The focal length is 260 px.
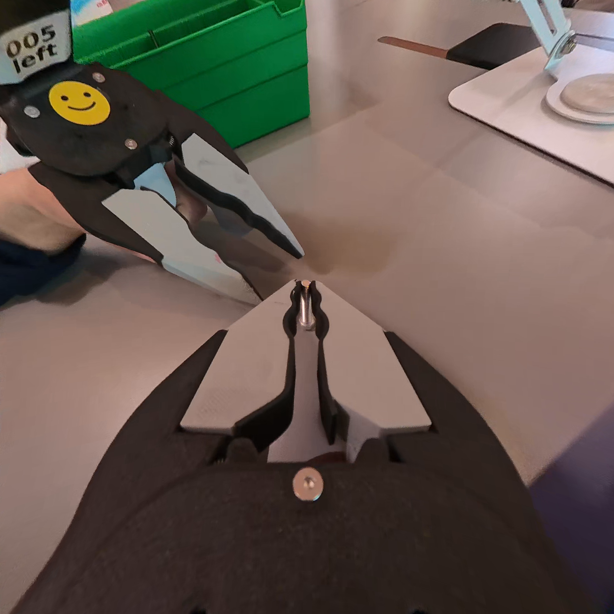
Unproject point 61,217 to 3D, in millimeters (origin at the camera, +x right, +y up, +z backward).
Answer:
(-174, 63, -182)

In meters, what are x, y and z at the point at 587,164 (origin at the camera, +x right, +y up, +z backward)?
(0.224, 0.114, -0.206)

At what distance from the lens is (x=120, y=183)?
14.9 cm

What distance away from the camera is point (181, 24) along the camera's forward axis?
339mm

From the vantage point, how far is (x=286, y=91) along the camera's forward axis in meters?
0.285

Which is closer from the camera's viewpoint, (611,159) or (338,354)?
(338,354)

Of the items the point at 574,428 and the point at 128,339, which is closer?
the point at 574,428

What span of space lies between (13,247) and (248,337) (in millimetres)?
263

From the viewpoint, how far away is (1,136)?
1.571 feet

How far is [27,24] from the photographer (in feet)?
0.345

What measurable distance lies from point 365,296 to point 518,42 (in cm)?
41.3

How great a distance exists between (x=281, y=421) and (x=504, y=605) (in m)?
0.051

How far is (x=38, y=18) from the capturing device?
10.6cm

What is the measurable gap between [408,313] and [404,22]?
51.9 cm

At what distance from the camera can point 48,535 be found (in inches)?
5.82

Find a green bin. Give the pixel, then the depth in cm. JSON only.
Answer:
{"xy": [212, 66], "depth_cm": 23.9}

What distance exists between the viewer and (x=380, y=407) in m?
0.069

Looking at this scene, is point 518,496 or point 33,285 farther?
point 33,285
